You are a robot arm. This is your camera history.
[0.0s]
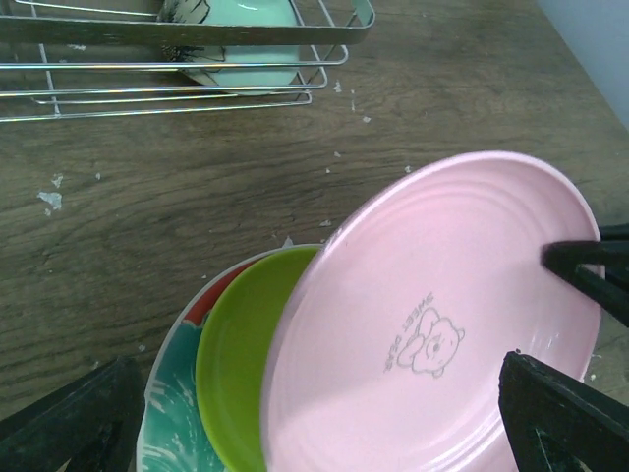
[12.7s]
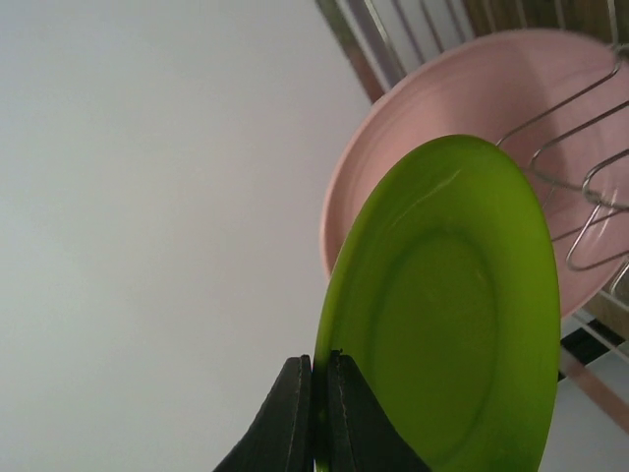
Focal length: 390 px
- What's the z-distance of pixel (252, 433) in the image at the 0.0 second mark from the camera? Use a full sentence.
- Pixel (252, 433) in the image at the 0.0 second mark lies at roughly 0.209 m from the camera.
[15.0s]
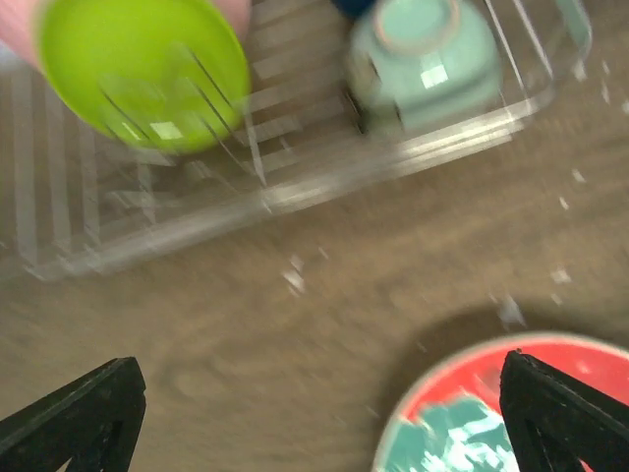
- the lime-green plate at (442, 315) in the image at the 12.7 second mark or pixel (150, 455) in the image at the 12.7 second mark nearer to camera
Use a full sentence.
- Measured from the camera, the closer of the lime-green plate at (442, 315) in the image at the 12.7 second mark and pixel (150, 455) in the image at the 12.7 second mark is the lime-green plate at (442, 315) in the image at the 12.7 second mark.
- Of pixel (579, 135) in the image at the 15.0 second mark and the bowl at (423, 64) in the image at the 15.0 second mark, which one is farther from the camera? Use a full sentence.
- Measured from the camera, the farther of the bowl at (423, 64) in the image at the 15.0 second mark and pixel (579, 135) in the image at the 15.0 second mark is pixel (579, 135) in the image at the 15.0 second mark.
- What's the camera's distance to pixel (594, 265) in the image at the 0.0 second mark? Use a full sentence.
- The camera sees pixel (594, 265) in the image at the 0.0 second mark at a depth of 0.197 m.
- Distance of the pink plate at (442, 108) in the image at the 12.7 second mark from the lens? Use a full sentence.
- Measured from the camera, the pink plate at (442, 108) in the image at the 12.7 second mark is 0.195 m away.
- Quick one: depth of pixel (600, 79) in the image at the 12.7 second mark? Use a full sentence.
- Pixel (600, 79) in the image at the 12.7 second mark lies at roughly 0.184 m from the camera.
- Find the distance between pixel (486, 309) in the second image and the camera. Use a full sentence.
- Pixel (486, 309) in the second image has a depth from the camera of 0.169 m.
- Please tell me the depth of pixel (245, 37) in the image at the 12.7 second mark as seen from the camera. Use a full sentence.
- The estimated depth of pixel (245, 37) in the image at the 12.7 second mark from the camera is 0.287 m.
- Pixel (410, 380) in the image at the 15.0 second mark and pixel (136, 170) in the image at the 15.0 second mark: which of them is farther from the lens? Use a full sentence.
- Between pixel (136, 170) in the image at the 15.0 second mark and pixel (410, 380) in the image at the 15.0 second mark, the one that lies farther from the camera is pixel (136, 170) in the image at the 15.0 second mark.
